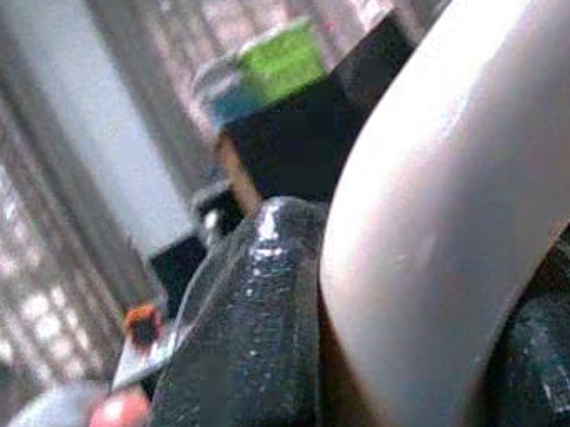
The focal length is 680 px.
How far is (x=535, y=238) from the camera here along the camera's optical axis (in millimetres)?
63

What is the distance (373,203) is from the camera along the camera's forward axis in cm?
6.7

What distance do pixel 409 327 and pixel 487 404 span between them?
1.2cm

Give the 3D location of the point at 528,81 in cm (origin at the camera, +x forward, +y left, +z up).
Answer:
(5.9, -2.2, 1.2)

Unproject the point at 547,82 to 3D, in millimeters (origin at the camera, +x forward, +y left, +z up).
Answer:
(59, -24, 12)

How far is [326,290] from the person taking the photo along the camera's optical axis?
0.232 ft

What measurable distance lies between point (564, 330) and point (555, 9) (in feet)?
0.10

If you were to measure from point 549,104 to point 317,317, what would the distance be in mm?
31

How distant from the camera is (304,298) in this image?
6.8 centimetres

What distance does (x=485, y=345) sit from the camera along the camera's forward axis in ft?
0.21

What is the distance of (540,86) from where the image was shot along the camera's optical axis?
0.06 m

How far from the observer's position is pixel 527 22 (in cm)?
5.9

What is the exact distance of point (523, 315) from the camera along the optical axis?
0.06m

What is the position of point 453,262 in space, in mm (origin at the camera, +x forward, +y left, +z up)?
(63, -16, -4)

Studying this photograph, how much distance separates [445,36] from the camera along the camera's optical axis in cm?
6.5
